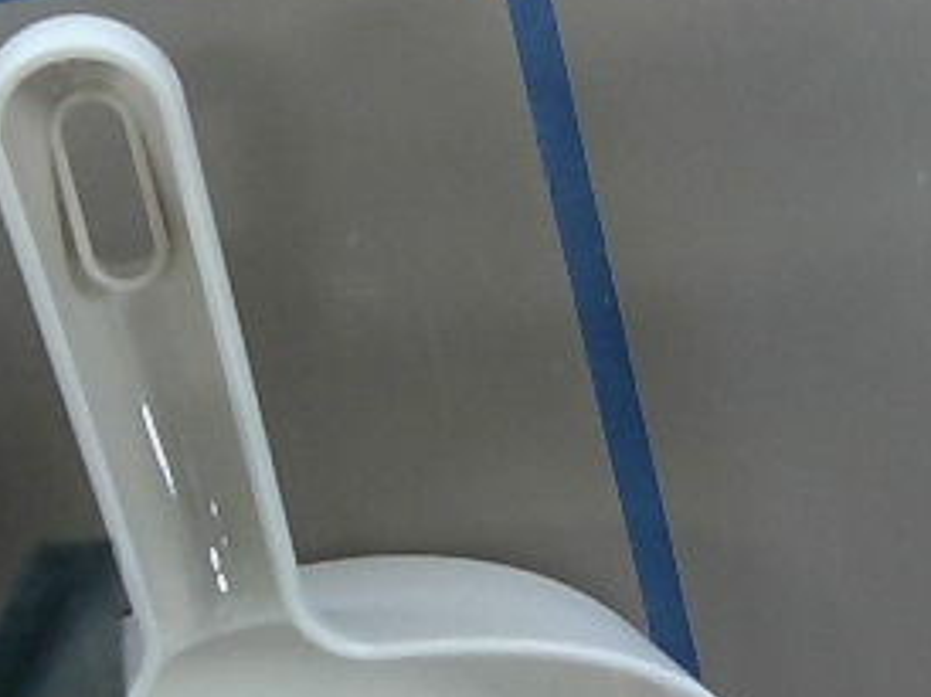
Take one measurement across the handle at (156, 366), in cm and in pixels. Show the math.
True size ≈ 13.7 cm
Opposite edges: (52, 18), (235, 627)
Apparent size = √((235 − 52)² + (627 − 18)²) = 636 px
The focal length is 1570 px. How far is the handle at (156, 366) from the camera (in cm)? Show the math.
Depth = focal length × true size ÷ apparent size = 1570 × 13.7 ÷ 636 = 33.8 cm
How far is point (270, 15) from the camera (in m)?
0.324
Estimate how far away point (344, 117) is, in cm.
33.0
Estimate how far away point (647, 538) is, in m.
0.362
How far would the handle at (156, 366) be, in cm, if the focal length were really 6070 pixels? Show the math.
Depth = focal length × true size ÷ apparent size = 6070 × 13.7 ÷ 636 = 130.8 cm
